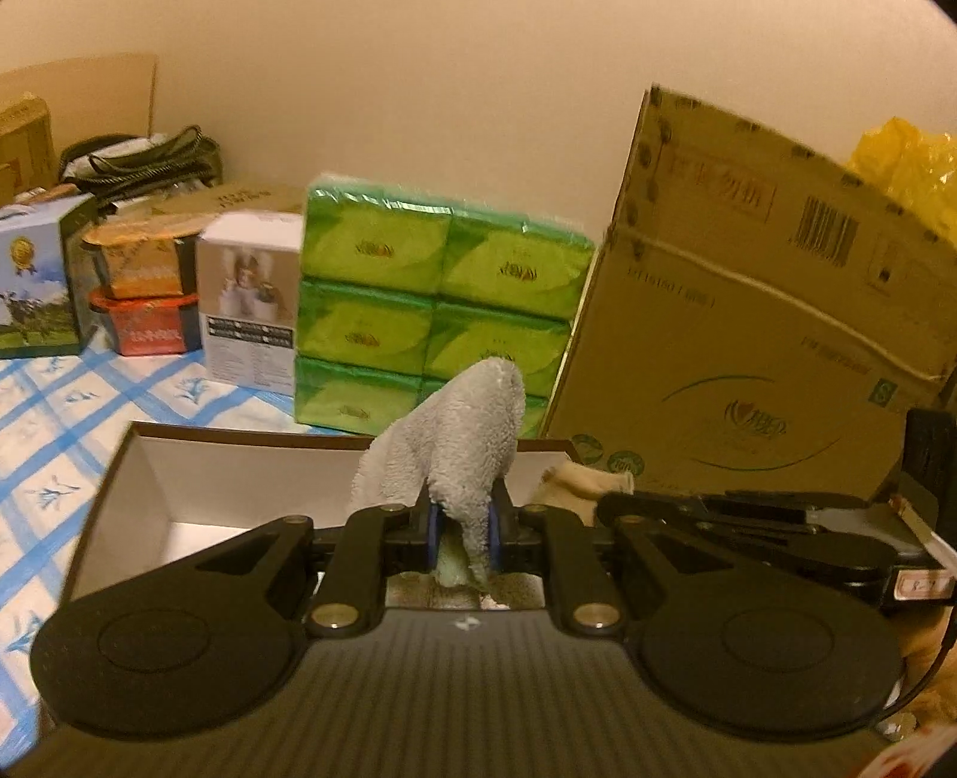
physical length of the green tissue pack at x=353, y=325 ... 13 cm
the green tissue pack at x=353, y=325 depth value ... 41 cm
